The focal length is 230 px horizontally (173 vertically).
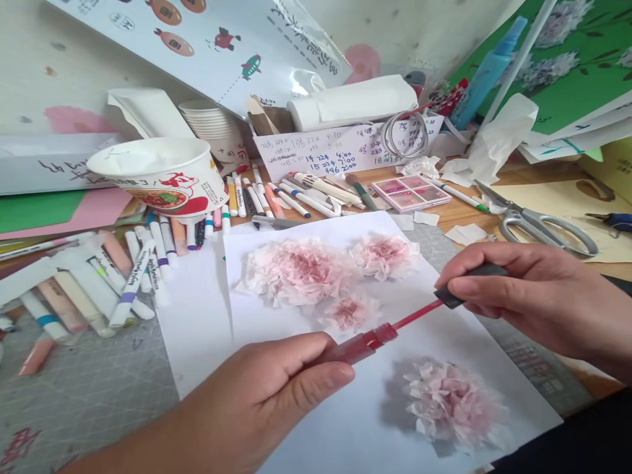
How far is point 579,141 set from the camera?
0.877 ft

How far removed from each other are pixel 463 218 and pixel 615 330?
0.243 metres

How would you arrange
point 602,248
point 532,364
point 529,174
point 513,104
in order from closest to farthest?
1. point 532,364
2. point 602,248
3. point 513,104
4. point 529,174

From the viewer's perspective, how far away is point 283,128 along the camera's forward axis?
0.366 m

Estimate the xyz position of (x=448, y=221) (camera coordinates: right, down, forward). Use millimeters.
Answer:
(187, -30, 291)

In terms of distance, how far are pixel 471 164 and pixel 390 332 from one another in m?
0.430

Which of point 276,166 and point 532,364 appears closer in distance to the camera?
point 532,364

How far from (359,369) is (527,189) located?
42.6 cm

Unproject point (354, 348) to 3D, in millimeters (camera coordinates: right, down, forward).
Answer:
(23, 89, 131)

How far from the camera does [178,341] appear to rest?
21.9 cm

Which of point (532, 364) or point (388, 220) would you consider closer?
point (532, 364)

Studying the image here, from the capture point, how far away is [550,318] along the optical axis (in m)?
0.088

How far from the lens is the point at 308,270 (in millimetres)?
237

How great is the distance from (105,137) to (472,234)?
0.548 meters

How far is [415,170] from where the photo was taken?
37.9cm

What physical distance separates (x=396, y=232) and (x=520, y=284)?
18.6cm

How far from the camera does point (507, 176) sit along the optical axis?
0.364m

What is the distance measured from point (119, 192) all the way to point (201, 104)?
223mm

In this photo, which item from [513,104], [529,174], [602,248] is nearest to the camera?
[602,248]

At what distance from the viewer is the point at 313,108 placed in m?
0.315

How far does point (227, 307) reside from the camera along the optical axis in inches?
9.18

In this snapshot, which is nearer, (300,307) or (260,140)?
(300,307)

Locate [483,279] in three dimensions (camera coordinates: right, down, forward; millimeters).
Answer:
(92, 31, 109)
